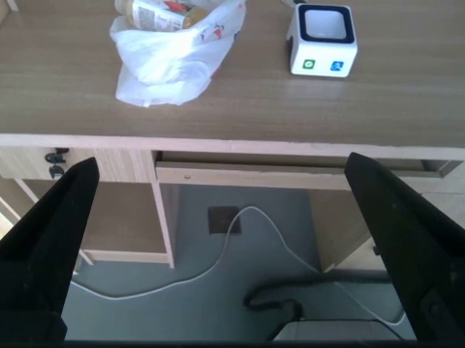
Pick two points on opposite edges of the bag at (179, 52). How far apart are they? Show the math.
Real span ~ 14.5 cm
Edges: (120, 56), (229, 50)
Span in the image = sqrt((229 - 120)**2 + (56 - 50)**2) = 109 px
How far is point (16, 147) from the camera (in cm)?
50.0
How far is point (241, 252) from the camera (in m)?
1.069
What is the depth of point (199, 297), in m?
0.995
